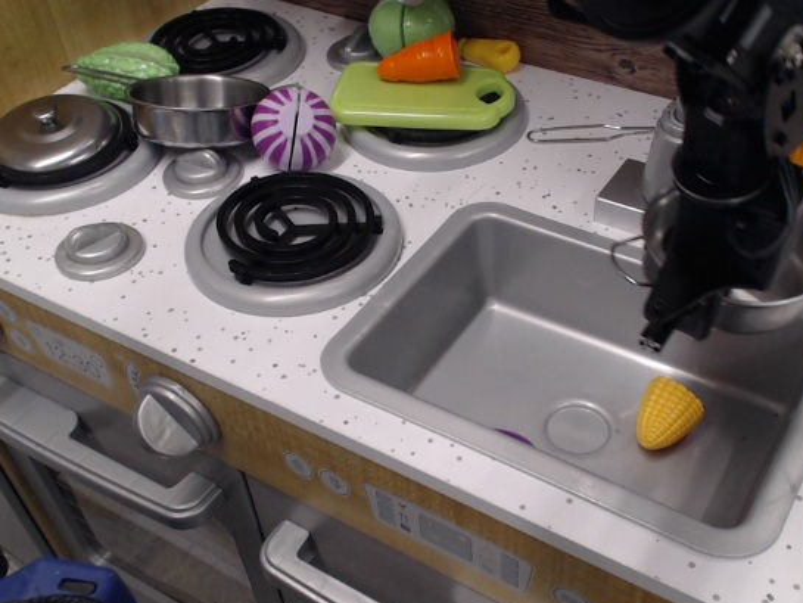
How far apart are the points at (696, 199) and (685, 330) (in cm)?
10.1
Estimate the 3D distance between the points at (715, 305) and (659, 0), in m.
0.20
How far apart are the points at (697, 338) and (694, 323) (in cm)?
0.7
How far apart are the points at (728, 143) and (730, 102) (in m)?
0.01
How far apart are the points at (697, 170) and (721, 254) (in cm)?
4.2
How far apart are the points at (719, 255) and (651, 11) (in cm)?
16.7
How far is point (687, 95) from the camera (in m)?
0.35
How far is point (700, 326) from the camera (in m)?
0.43
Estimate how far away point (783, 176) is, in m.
0.36
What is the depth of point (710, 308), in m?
0.41
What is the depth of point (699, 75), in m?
0.35
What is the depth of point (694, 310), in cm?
41.8
